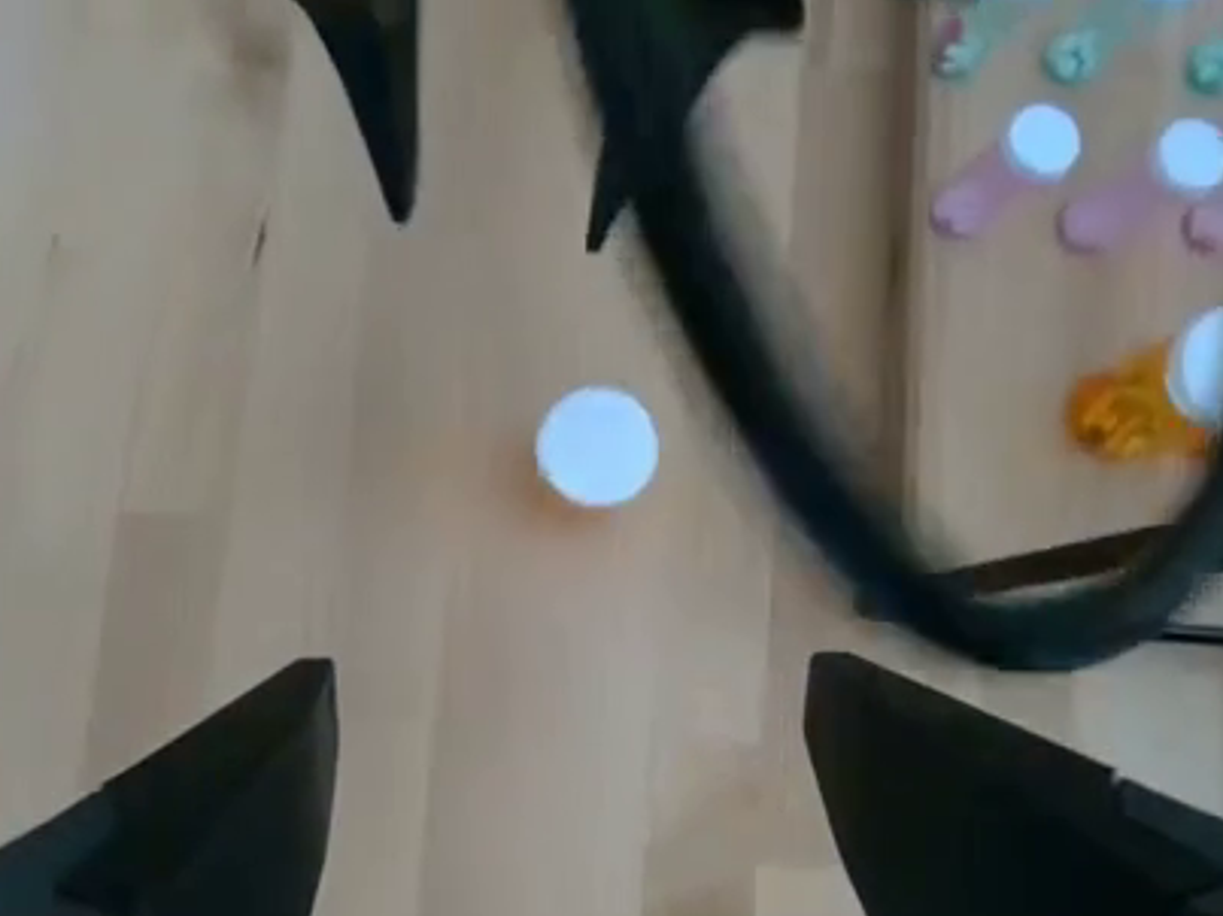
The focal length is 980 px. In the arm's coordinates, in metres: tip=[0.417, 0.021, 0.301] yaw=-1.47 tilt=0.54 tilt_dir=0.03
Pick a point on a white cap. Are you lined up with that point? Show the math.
White cap: at (599, 432)
Where the gripper would land: (480, 702)
Offset right in the image ≈ 0.041 m
Offset up in the image ≈ 0.098 m
Image right, in the arm's axes = (cos(yaw), sin(yaw)) = (cos(-1.47), sin(-1.47)) = (0.101, -0.995)
Image up, in the arm's axes = (-sin(yaw), cos(yaw)) = (0.995, 0.101)
Move = offset right * image right + offset up * image up = 0.041 * (0.101, -0.995) + 0.098 * (0.995, 0.101) = (0.102, -0.031) m
Target = tip + move = (0.417, 0.021) + (0.102, -0.031) = (0.519, -0.010) m
Distance to move = sqrt(0.102^2 + (-0.031)^2) = 0.107 m
Lined up (within 0.02 m)? 0.107 >= 0.02, so no
